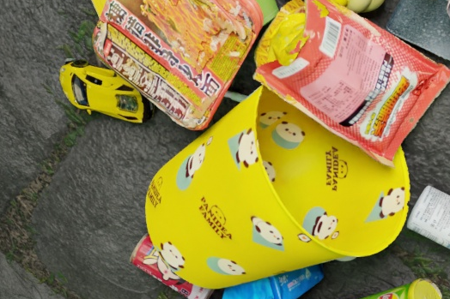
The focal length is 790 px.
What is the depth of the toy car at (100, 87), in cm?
107.4
